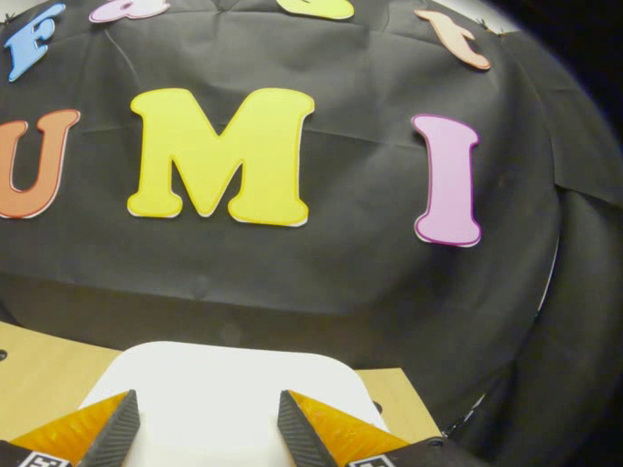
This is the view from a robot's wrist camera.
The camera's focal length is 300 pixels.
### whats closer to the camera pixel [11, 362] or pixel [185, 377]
pixel [185, 377]

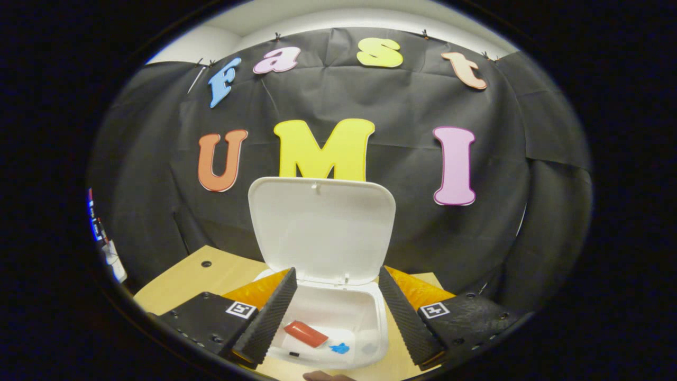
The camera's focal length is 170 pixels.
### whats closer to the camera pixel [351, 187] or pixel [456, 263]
pixel [351, 187]

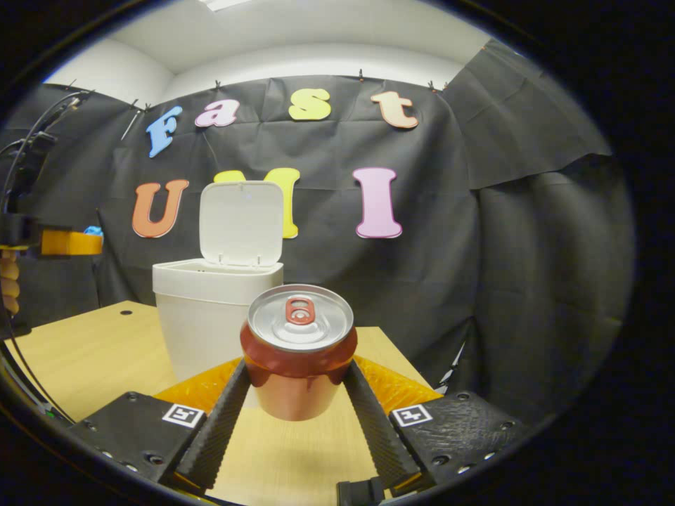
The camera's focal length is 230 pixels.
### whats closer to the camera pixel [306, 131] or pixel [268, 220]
pixel [268, 220]

